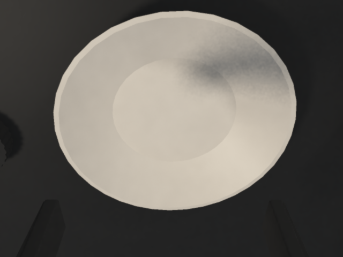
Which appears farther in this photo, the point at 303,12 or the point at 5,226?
the point at 5,226

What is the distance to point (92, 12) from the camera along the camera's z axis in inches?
6.97

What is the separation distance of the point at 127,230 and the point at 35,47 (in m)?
0.19

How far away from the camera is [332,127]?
234mm

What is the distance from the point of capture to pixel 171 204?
0.24m

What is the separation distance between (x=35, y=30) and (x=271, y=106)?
15.2 centimetres

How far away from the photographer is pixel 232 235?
1.019 ft

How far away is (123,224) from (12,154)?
117 mm

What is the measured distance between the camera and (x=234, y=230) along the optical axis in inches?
12.02

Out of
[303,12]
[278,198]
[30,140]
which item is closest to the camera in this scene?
[303,12]

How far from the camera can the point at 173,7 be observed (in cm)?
17.7

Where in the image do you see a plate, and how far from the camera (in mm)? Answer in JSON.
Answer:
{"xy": [174, 110], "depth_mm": 214}

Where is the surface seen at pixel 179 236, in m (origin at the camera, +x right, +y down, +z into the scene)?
(0.008, 0.108, 0.308)

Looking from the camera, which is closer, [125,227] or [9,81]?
[9,81]

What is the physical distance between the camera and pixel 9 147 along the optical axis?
22.5 centimetres

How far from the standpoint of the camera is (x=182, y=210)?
284 millimetres

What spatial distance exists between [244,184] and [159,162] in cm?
6.7

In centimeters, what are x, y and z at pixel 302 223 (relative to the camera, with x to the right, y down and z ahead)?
(12.8, 9.3, 30.4)
